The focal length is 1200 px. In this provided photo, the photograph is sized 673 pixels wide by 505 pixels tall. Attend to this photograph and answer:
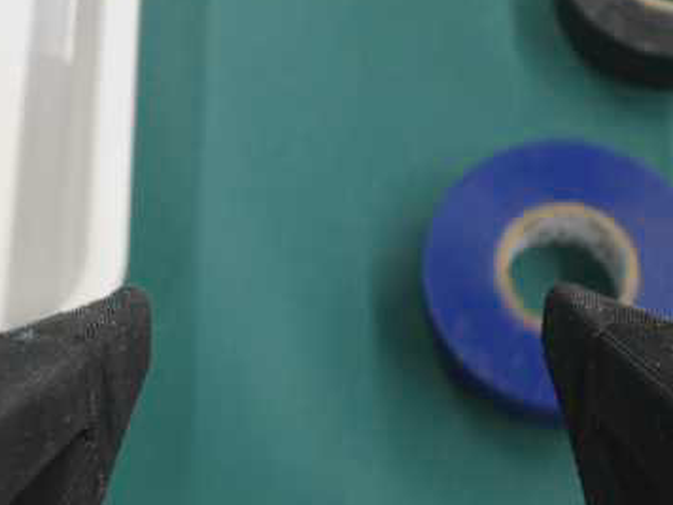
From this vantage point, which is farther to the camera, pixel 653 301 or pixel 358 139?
pixel 358 139

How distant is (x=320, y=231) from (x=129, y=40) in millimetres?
74

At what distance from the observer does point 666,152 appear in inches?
13.57

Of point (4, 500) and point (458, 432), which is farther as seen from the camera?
point (458, 432)

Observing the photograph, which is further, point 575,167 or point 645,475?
point 575,167

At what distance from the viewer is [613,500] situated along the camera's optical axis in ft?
0.453

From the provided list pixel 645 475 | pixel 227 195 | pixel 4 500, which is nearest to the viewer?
pixel 4 500

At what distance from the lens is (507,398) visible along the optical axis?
0.302 m

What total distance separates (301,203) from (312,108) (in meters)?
0.031

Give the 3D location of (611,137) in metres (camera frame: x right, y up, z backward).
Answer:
(0.079, 0.033, -0.347)

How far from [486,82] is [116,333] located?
23.0cm

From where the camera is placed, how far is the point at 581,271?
32.8 cm

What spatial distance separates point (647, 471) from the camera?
0.413ft

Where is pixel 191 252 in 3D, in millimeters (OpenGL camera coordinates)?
(-40, 0, -336)

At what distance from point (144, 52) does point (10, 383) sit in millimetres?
258

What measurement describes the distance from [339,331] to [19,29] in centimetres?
13.8

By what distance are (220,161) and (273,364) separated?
63 millimetres

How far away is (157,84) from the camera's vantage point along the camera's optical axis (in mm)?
357

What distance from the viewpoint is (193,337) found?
326 millimetres

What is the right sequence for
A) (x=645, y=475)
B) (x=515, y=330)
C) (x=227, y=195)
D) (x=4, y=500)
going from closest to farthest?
(x=4, y=500), (x=645, y=475), (x=515, y=330), (x=227, y=195)

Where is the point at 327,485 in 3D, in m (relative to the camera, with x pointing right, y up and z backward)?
(-0.002, -0.060, -0.309)

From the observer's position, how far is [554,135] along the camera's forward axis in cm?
34.8

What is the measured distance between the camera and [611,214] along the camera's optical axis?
317mm
